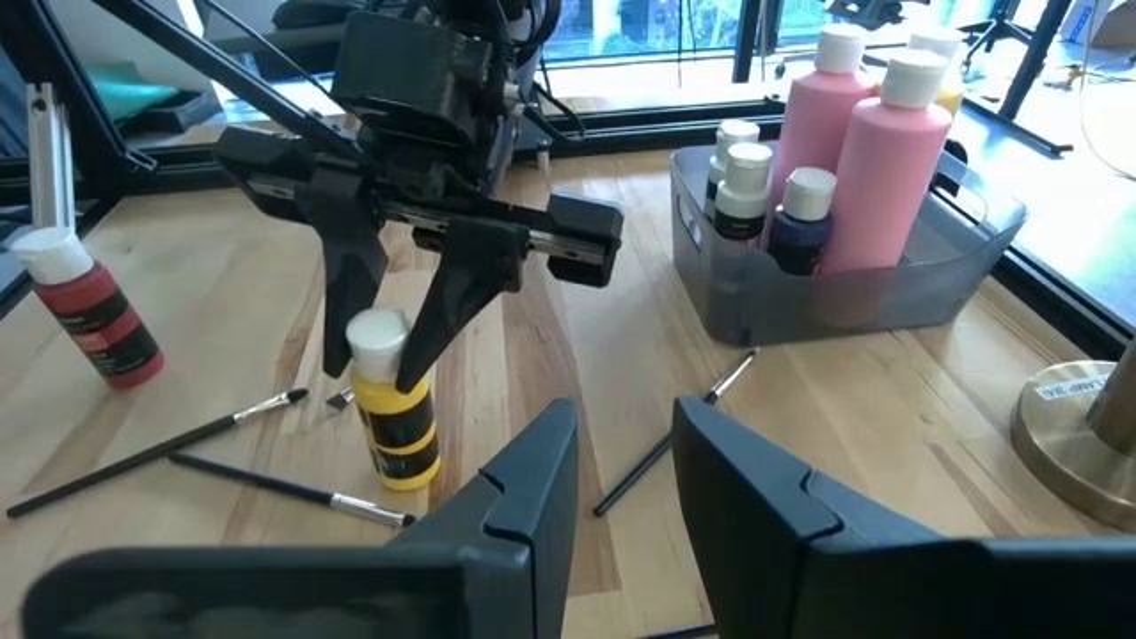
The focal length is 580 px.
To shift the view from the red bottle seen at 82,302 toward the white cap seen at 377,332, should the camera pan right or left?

right

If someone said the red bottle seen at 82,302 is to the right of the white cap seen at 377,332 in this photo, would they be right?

no

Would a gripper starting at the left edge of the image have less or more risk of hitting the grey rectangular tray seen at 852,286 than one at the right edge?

less

